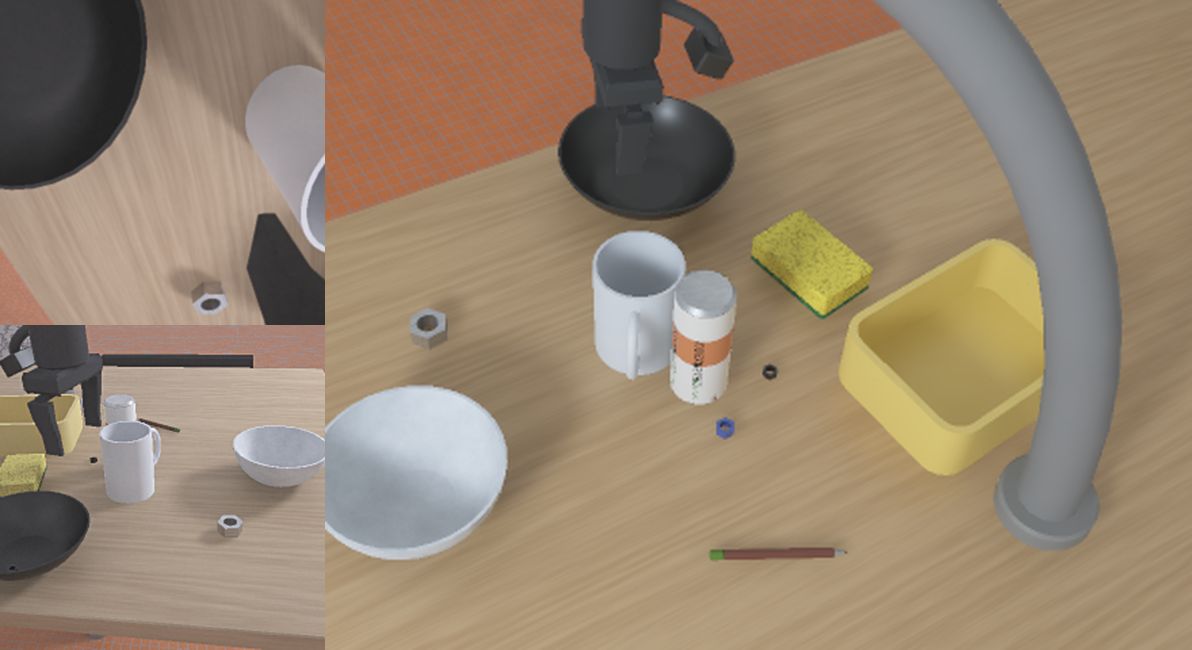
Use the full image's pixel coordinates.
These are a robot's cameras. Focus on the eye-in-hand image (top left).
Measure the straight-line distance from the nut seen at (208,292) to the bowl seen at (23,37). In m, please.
Best guess: 0.273 m.
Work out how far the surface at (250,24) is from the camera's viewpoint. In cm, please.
Maybe 21.3 cm.
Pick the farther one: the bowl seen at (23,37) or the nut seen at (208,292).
The nut is further.
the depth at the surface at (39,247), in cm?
Approximately 29.6 cm.
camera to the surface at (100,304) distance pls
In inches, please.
About 13.2 in.
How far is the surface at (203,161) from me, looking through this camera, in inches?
That's 10.2 in.
